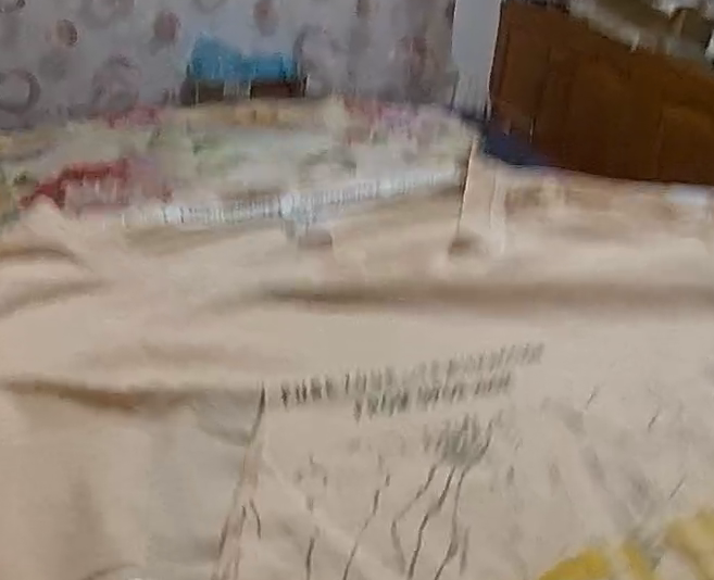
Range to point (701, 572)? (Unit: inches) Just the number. 6.6
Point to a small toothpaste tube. no small toothpaste tube in view
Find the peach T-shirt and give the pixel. (475, 461)
